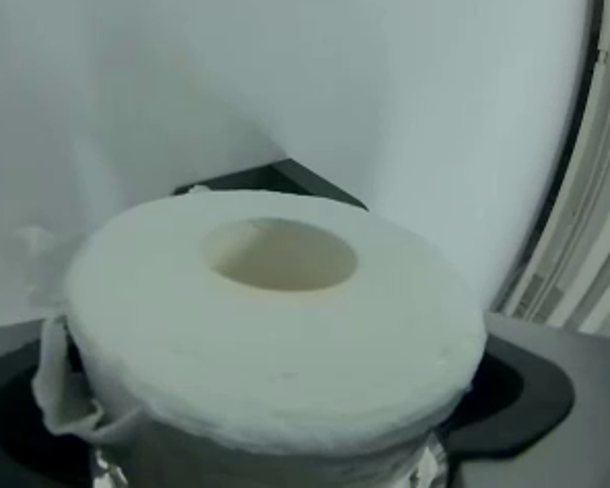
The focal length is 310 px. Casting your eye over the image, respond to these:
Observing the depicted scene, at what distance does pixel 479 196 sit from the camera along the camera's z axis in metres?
0.624

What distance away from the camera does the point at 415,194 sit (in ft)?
1.387

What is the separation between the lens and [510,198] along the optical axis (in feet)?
2.754

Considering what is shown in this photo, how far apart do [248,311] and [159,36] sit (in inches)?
6.51

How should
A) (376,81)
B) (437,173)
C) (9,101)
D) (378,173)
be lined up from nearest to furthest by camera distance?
1. (9,101)
2. (376,81)
3. (378,173)
4. (437,173)

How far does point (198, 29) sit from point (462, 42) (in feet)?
1.127

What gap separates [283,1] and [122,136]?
145 mm

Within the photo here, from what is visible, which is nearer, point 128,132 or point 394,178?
point 128,132

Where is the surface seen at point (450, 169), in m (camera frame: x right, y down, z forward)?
(0.230, -0.108, 0.462)

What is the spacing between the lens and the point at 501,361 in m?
0.077

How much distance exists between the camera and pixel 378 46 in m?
0.243

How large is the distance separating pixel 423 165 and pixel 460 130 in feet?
0.326

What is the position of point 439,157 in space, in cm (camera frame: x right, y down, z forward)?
(19.6, -11.6, 42.0)

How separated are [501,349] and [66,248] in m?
0.228

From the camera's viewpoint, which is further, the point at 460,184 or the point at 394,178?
the point at 460,184

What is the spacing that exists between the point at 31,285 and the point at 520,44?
765mm

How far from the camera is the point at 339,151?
284 mm

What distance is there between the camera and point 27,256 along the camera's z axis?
6.35 inches

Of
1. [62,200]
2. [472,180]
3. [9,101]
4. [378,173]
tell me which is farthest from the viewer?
[472,180]

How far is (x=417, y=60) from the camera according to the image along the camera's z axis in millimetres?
285

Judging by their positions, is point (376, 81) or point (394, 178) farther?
point (394, 178)

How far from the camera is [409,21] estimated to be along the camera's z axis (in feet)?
0.820

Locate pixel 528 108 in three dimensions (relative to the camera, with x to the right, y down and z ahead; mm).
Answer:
(547, -292, 621)
